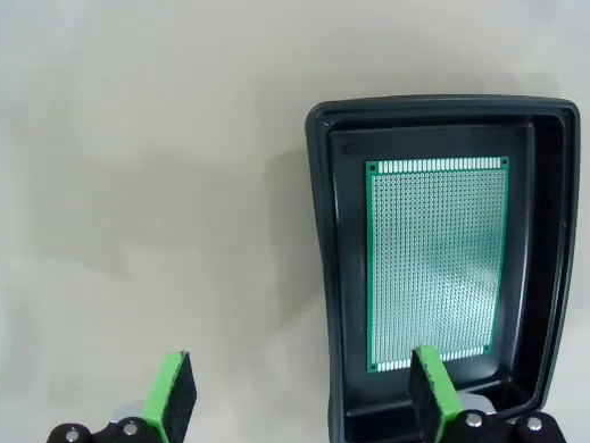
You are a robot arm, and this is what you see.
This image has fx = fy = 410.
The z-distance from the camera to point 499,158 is 19.9 centimeters.
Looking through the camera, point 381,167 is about 19.6 centimeters away.
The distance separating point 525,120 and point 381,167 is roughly 8.6 centimeters.
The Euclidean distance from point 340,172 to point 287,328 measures 8.8 centimeters.
